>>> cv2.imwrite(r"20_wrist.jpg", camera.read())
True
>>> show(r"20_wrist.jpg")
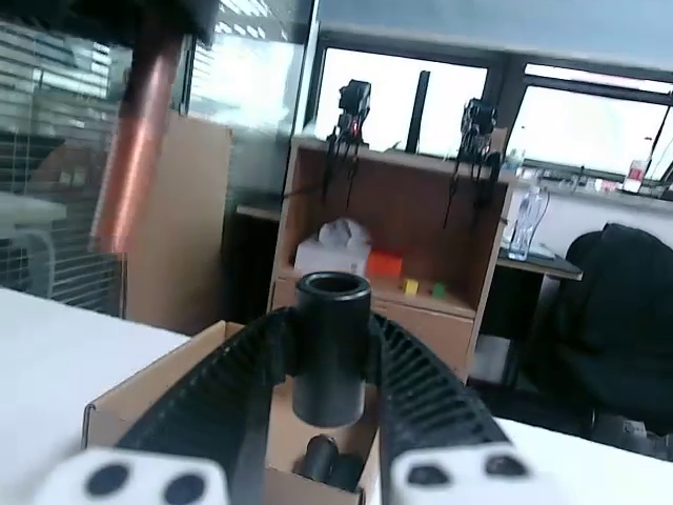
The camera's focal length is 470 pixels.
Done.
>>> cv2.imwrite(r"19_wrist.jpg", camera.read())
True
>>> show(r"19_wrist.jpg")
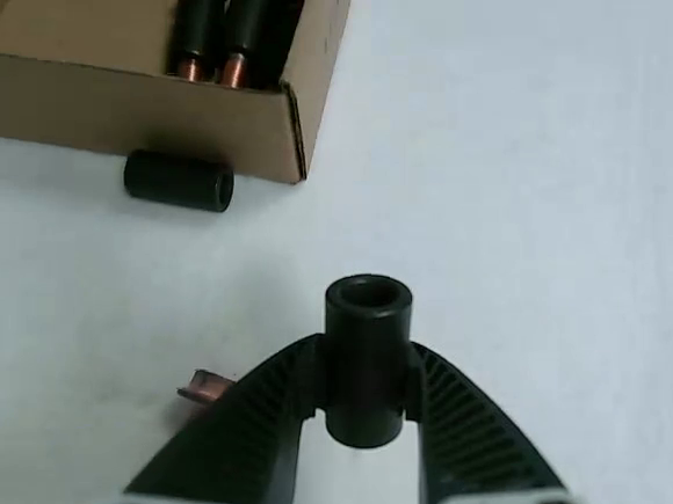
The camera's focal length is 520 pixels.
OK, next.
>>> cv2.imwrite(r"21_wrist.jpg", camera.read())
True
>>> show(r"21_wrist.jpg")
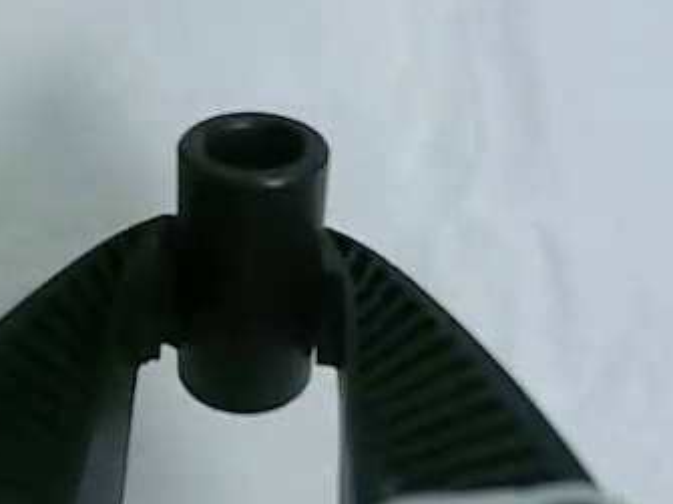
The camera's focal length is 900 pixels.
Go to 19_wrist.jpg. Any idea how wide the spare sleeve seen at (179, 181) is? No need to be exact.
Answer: It measures about 2 cm.
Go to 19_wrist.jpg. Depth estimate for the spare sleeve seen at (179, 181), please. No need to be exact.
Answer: 18 cm, roughly.
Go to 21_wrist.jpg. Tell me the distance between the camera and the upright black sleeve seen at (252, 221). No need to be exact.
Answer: Around 12 cm.
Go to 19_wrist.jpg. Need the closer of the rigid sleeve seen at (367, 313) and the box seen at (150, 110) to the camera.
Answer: The closer one is the rigid sleeve.
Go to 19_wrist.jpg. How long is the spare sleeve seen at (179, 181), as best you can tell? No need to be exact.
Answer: Estimated 4 cm.
